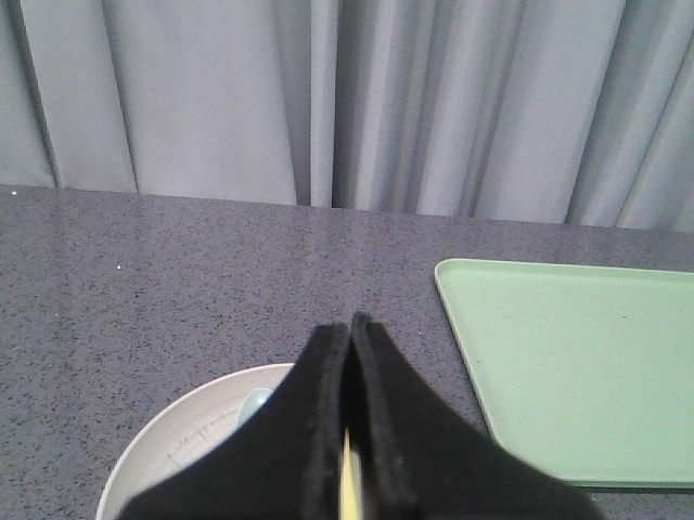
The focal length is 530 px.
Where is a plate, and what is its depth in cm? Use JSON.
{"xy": [193, 425], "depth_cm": 32.9}
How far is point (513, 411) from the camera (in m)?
0.382
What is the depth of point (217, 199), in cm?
67.0
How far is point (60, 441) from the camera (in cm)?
32.9
